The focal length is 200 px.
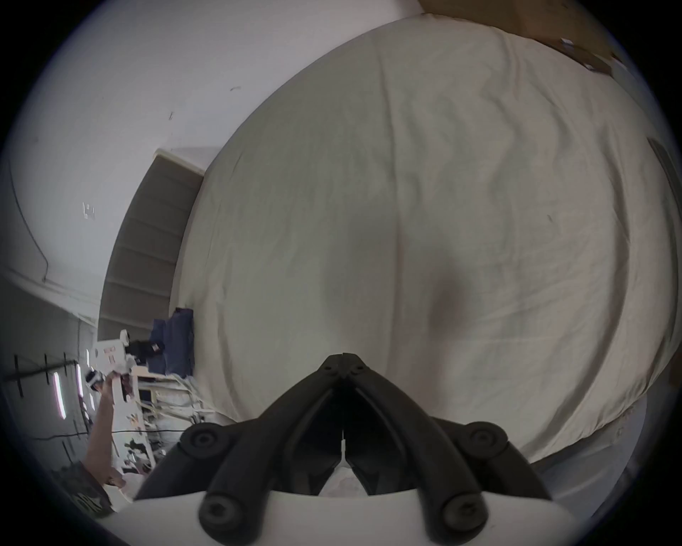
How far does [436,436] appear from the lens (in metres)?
0.044

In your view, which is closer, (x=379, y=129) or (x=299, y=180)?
(x=379, y=129)

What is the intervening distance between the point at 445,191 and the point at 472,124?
9.6 centimetres

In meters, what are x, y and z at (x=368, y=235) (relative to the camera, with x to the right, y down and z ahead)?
(0.025, -0.035, 0.184)

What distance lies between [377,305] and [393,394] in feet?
0.321

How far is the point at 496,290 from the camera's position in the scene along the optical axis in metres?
0.114

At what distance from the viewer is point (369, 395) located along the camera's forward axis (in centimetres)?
6.9

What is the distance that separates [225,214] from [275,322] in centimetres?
35.4

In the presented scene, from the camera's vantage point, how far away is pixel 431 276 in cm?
14.4

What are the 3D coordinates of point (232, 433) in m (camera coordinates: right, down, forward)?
(-0.037, 0.055, 0.048)

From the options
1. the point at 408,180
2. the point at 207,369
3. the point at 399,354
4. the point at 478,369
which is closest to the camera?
the point at 478,369

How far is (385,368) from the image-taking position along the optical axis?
0.145 metres

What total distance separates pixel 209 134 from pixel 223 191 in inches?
28.22

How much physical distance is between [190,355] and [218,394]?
0.607ft

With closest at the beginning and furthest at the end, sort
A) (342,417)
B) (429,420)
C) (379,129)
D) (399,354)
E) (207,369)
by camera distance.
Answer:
(429,420)
(342,417)
(399,354)
(379,129)
(207,369)

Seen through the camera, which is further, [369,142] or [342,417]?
[369,142]

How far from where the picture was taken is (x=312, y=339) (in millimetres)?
191

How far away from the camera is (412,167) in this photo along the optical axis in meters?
0.173

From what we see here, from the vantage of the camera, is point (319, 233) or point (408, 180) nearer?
point (408, 180)

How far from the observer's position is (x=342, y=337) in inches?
6.82

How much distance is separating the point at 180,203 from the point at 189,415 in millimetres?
2194

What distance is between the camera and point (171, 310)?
63.8 cm

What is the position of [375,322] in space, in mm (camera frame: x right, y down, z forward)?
(29, 40, 160)
